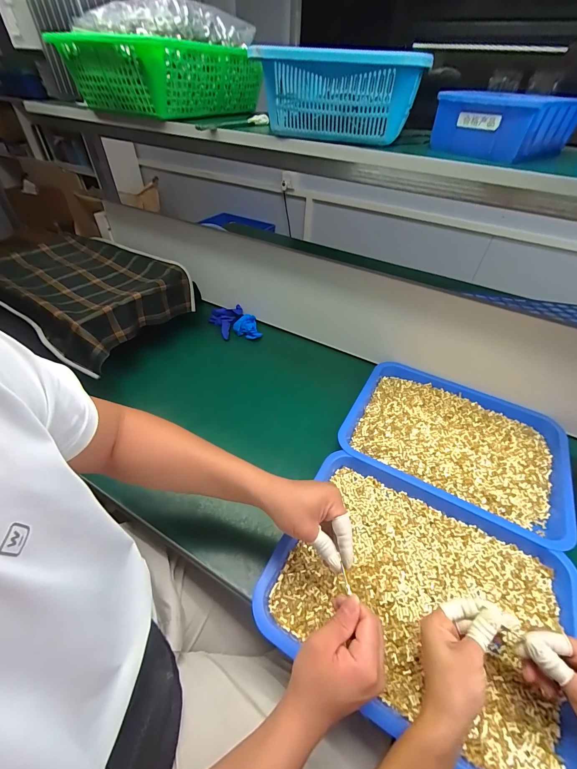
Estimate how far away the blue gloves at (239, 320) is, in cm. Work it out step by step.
Opposite edges: (210, 322), (256, 323)
True size ≈ 13.0 cm
Apparent size = √((256 − 210)² + (323 − 322)²) = 46 px
Focal length ≈ 320 px
Distance from the camera = focal length × true size ÷ apparent size = 320 × 13.0 ÷ 46 = 90.4 cm
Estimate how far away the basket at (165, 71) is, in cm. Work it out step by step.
Opposite edges: (67, 71), (261, 86)
True size ≈ 37.1 cm
Apparent size = √((261 − 67)² + (86 − 71)²) = 195 px
Distance from the camera = focal length × true size ÷ apparent size = 320 × 37.1 ÷ 195 = 60.9 cm
